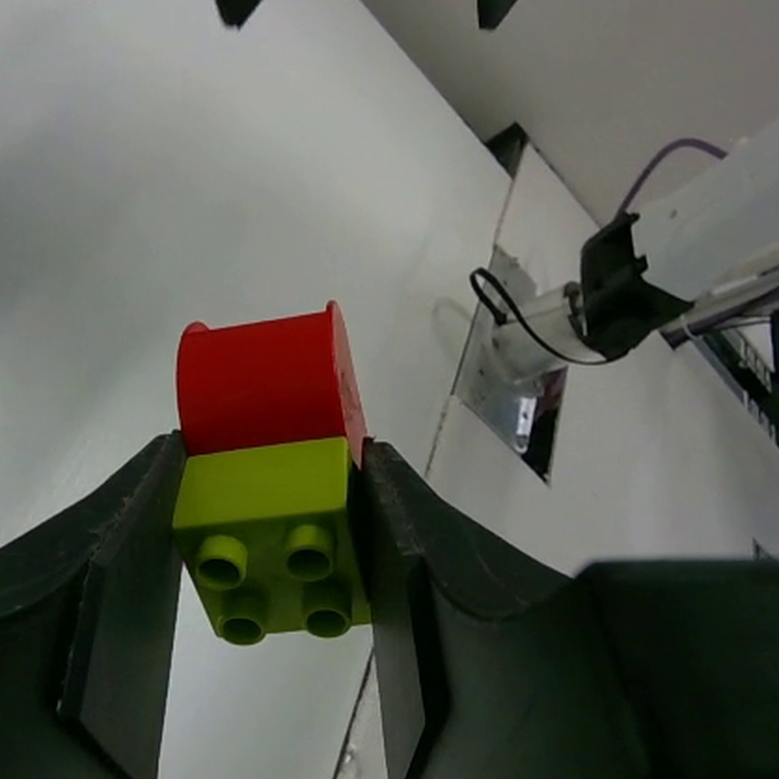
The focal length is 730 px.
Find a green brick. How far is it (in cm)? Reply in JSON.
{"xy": [259, 524], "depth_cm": 12.3}
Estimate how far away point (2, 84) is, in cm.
42.3
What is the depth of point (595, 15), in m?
0.731
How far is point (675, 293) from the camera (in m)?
0.522
